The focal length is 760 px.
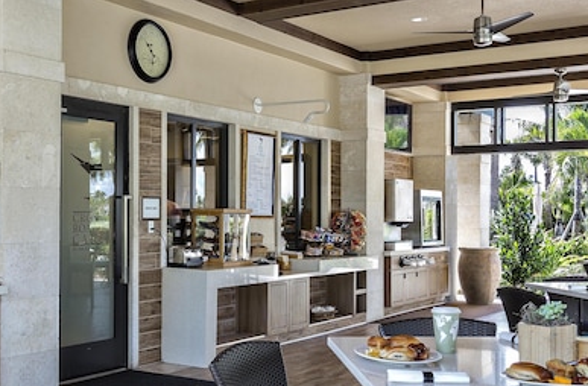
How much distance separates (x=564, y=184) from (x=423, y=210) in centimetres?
878

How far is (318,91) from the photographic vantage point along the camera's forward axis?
30.5 ft

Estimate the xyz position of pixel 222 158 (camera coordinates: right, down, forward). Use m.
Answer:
(-0.71, -0.34, 7.69)

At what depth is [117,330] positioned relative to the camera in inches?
254

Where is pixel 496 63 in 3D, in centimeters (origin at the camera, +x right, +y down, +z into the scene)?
(240, -154, 899)

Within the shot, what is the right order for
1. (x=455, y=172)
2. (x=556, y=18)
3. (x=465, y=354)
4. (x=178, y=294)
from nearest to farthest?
(x=465, y=354) → (x=178, y=294) → (x=556, y=18) → (x=455, y=172)

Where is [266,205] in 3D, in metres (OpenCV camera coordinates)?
(-0.29, 0.14, 8.16)

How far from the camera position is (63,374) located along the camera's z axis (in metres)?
5.99

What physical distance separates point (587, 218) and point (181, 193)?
1423cm

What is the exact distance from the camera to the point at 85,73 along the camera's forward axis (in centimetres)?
622

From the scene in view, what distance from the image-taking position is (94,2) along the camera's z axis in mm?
6354

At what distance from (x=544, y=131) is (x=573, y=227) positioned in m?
8.38

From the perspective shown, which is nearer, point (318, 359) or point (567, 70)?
point (318, 359)

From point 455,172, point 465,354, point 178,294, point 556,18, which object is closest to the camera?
point 465,354

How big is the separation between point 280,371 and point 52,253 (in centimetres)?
337

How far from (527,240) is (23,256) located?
835cm

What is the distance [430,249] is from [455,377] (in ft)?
29.8

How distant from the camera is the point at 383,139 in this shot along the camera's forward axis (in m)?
9.83

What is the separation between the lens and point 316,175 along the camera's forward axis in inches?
365

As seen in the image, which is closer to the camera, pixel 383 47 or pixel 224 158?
pixel 224 158

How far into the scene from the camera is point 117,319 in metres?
6.44

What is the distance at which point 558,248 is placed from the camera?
12.1 m

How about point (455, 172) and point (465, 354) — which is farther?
point (455, 172)
